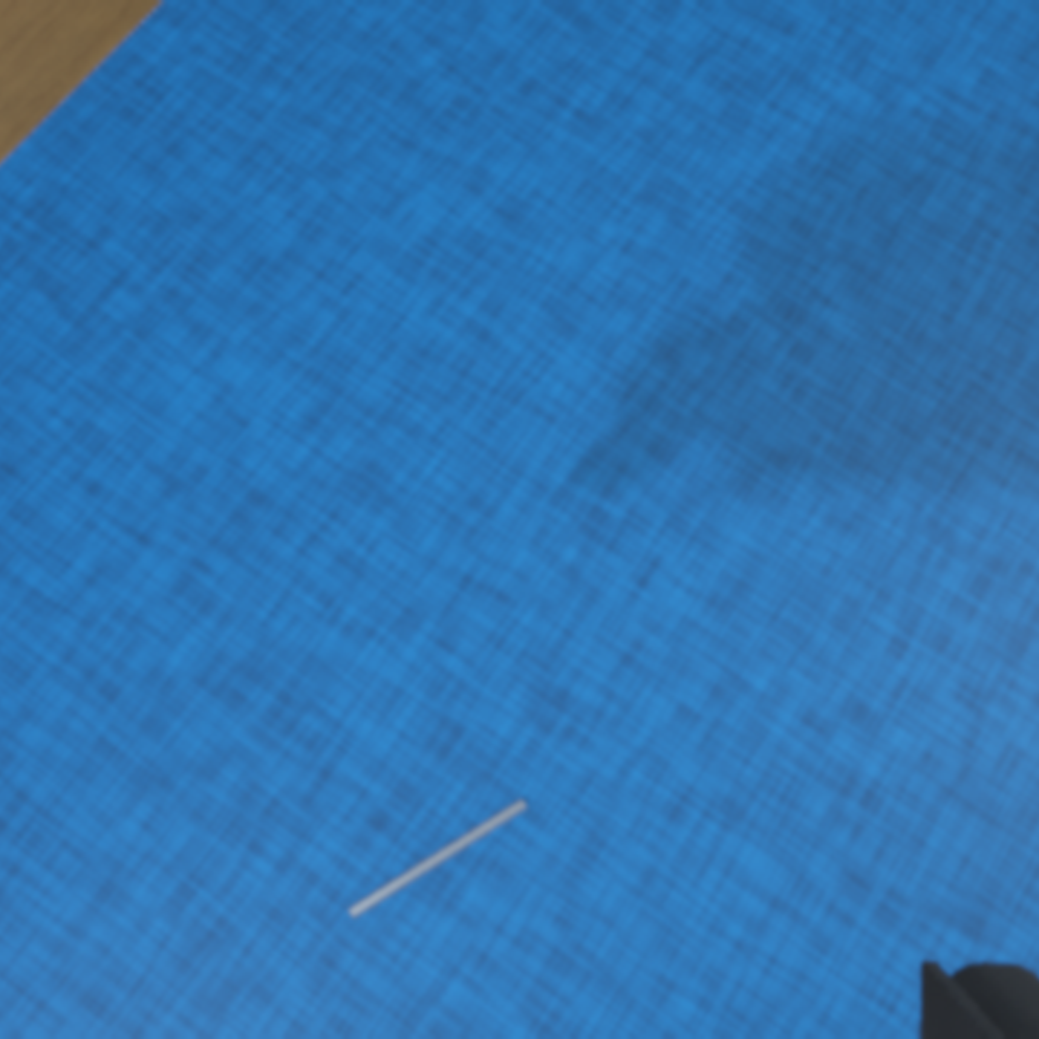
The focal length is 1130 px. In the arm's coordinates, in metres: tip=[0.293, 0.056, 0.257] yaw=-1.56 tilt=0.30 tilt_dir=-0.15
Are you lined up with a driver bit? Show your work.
Driver bit: at (437, 858)
Going straight down, the gripper lands at: (461, 909)
Error right in the image ≈ -0.008 m
Error up in the image ≈ 0.015 m
Image right, in the arm's axes = (cos(yaw), sin(yaw)) = (cos(-1.56), sin(-1.56)) = (0.011, -1.000)
Image up, in the arm's axes = (-sin(yaw), cos(yaw)) = (1.000, 0.011)
Move = error right × image right + error up × image up = -0.008 × (0.011, -1.000) + 0.015 × (1.000, 0.011) = (0.015, 0.008) m
Target = tip + move = (0.293, 0.056) + (0.015, 0.008) = (0.308, 0.064) m
Distance to move = √(0.015² + 0.008²) = 0.017 m
Lined up (within 0.02 m)? 0.017 < 0.02, so yes
